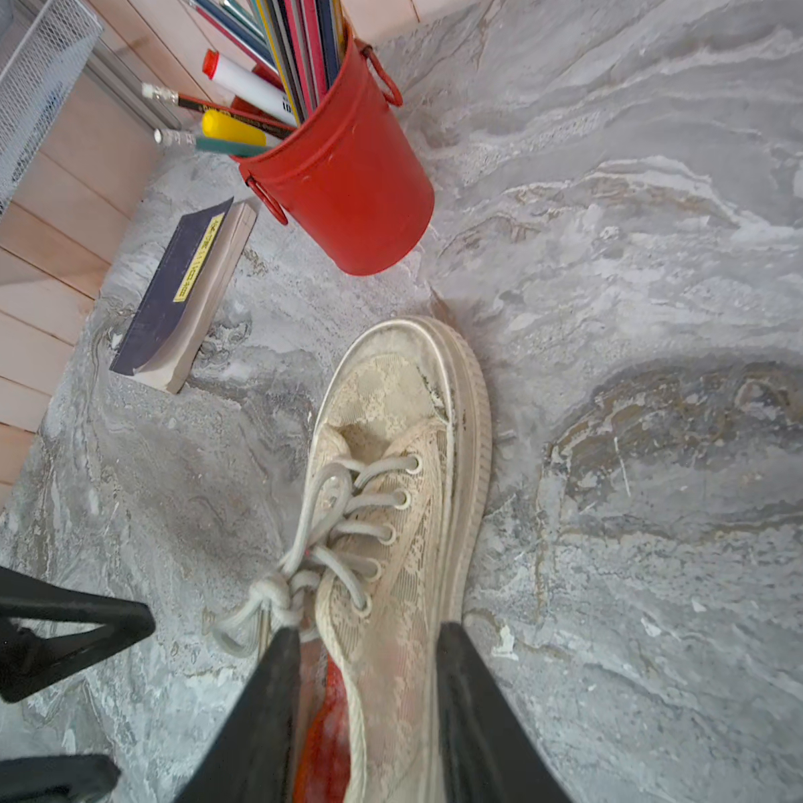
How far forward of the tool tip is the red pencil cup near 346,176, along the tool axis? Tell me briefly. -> Around 234 mm forward.
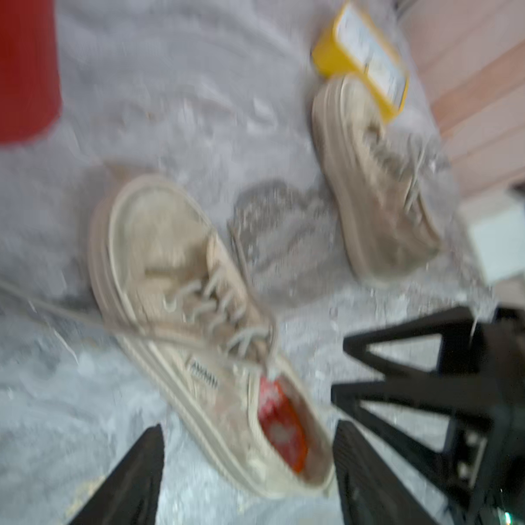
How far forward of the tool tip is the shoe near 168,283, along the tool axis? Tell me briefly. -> Around 109 mm forward.
